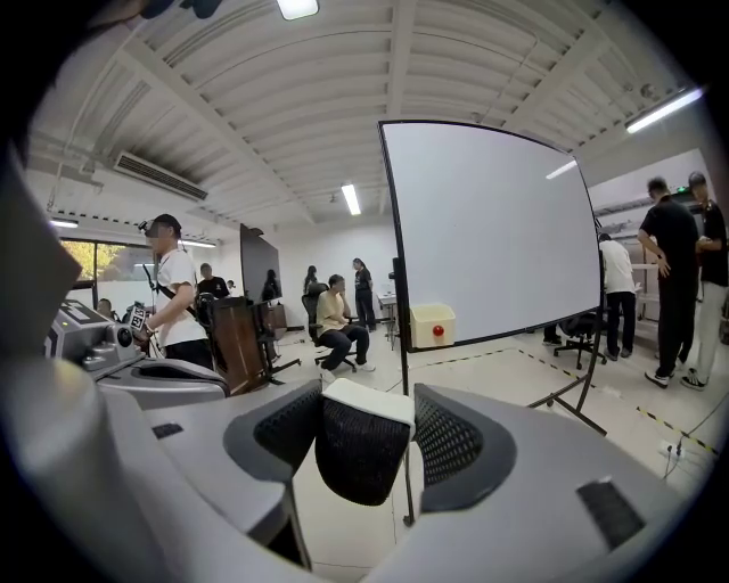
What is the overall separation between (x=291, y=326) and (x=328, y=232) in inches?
98.60

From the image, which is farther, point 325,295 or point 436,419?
point 325,295

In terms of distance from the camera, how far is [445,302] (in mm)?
548

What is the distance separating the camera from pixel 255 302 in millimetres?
1456

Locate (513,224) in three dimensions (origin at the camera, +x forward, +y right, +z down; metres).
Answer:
(0.510, 0.555, -0.259)

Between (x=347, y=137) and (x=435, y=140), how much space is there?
194.4 centimetres

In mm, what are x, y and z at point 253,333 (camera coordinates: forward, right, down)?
(1718, -1285, 454)

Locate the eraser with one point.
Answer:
(357,456)

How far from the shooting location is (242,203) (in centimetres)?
268.9

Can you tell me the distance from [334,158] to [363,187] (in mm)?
1029

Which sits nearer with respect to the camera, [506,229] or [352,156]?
[506,229]

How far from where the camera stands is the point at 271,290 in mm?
1966

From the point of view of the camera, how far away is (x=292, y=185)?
2.600 meters

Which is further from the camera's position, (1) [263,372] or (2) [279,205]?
(2) [279,205]

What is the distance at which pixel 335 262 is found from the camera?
4047 mm

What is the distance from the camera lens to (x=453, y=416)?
0.201ft

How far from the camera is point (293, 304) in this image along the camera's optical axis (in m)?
4.061

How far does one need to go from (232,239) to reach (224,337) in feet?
11.660
